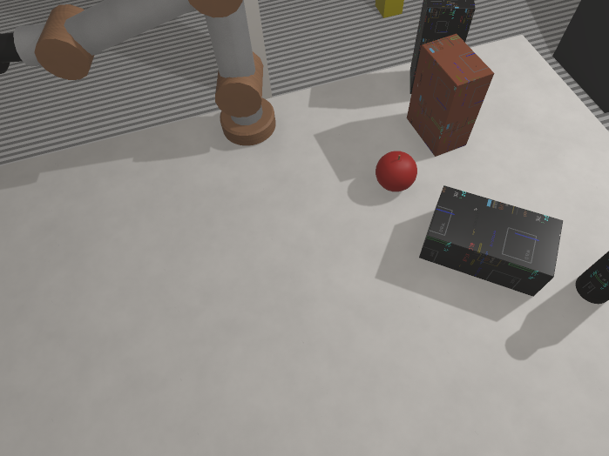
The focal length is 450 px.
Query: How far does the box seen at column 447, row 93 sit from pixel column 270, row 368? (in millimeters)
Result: Close to 486 millimeters.
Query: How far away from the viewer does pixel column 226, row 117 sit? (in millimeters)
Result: It's roughly 819 millimeters from the lens.
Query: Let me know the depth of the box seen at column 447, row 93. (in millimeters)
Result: It's 683 millimeters away.
